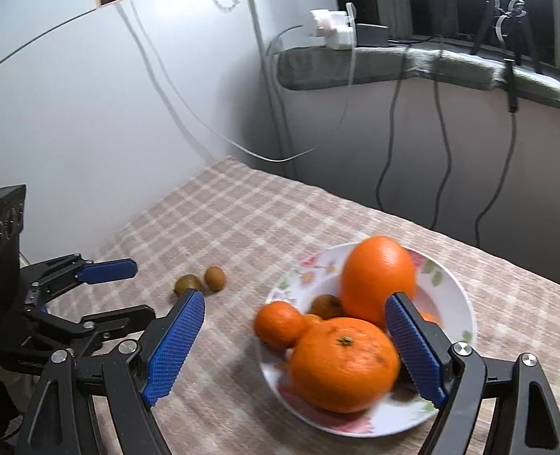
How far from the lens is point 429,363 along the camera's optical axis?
6.7 centimetres

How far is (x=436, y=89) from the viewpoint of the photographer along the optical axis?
0.947ft

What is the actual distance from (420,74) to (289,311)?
347 mm

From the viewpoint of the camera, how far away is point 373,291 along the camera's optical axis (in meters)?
0.18

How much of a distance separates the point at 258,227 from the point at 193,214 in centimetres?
12.8

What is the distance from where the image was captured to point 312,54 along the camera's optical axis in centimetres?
41.6

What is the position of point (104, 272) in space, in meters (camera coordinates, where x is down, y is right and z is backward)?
(0.041, -0.161, -0.201)

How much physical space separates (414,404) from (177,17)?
61.8 cm

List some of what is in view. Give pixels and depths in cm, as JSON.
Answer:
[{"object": "flowered white plate", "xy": [458, 295], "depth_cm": 18.4}]

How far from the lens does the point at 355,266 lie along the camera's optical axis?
19.6 centimetres

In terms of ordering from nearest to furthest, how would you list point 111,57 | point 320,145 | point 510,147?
1. point 510,147
2. point 111,57
3. point 320,145

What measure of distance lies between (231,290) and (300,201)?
162 millimetres

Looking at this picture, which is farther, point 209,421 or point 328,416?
point 209,421

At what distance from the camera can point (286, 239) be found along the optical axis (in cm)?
32.9

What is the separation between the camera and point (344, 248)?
254 mm

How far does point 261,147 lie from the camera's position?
0.62 metres

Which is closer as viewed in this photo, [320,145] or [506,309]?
[506,309]

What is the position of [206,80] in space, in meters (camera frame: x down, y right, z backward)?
(-0.286, -0.148, -0.449)
